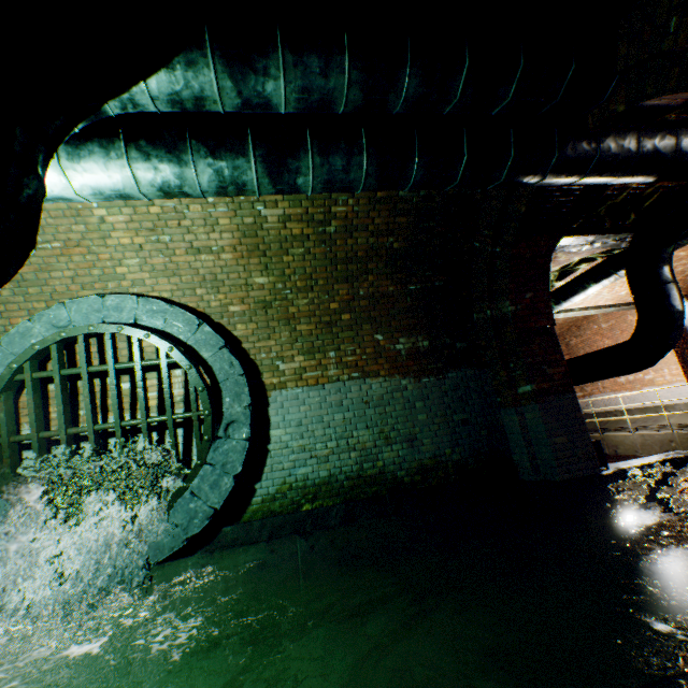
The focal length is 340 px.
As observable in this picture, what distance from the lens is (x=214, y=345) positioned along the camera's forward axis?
4.70 metres

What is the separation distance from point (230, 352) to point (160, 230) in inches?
70.3

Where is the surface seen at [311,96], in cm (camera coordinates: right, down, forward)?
(-26, -199, 277)

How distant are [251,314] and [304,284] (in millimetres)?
906

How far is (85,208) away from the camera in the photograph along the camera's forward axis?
13.4 feet

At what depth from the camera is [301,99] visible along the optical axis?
110 inches

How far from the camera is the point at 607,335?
1435cm

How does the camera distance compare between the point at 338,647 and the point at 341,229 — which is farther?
the point at 341,229

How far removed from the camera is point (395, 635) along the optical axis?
8.96 feet

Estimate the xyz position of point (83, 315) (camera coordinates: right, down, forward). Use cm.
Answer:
(-337, -37, 445)

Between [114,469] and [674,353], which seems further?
[674,353]

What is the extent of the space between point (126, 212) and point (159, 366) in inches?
79.2

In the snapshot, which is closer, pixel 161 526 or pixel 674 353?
pixel 161 526

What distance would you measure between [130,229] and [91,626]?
4308mm

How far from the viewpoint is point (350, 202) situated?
15.4 ft

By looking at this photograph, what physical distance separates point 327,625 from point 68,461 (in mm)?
3504

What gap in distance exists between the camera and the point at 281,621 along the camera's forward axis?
3.01 meters

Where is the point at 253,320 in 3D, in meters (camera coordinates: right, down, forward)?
(-1.34, -0.34, 5.06)

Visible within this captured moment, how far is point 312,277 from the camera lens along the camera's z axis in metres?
5.12

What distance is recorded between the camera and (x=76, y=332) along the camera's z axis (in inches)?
163

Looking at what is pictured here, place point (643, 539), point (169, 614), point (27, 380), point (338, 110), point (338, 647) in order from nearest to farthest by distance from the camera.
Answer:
point (338, 647), point (338, 110), point (169, 614), point (643, 539), point (27, 380)

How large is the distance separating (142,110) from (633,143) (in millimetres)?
4765

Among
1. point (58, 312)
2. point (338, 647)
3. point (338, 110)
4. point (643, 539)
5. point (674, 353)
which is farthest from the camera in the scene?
point (674, 353)
